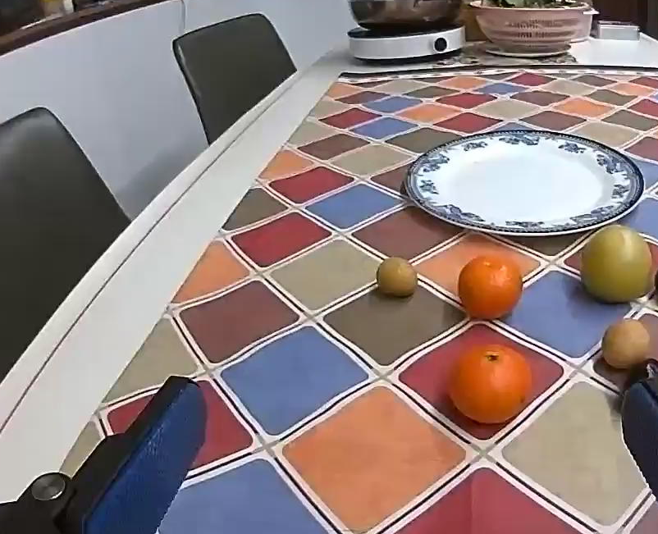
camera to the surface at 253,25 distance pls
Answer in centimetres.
about 111.2 cm
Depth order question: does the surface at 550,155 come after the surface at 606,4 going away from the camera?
no
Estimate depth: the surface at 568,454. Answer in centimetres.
about 20.7 cm
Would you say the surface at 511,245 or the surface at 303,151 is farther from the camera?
the surface at 303,151
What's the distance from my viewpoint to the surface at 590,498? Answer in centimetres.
about 18.5 cm
